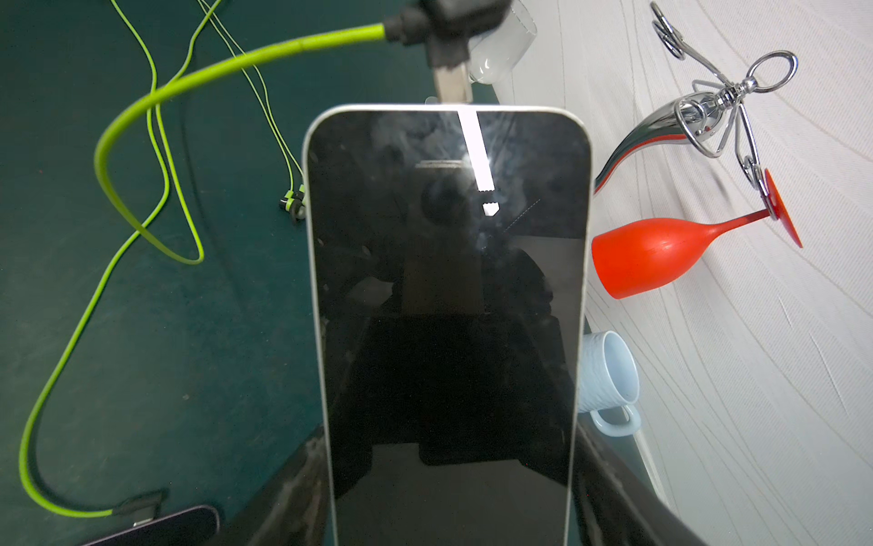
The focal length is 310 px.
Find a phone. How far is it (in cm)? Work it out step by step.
Position in the image: (450, 192)
Edges: (315, 324), (581, 324)
Size in pixels = 581 - 315 = 266 px
Actual size: about 7.0 cm
Depth = focal length * actual size / size in pixels = 310 * 7.0 / 266 = 8.2 cm
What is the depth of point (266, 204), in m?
0.295
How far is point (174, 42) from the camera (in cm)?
29.2
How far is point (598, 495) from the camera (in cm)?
7.8
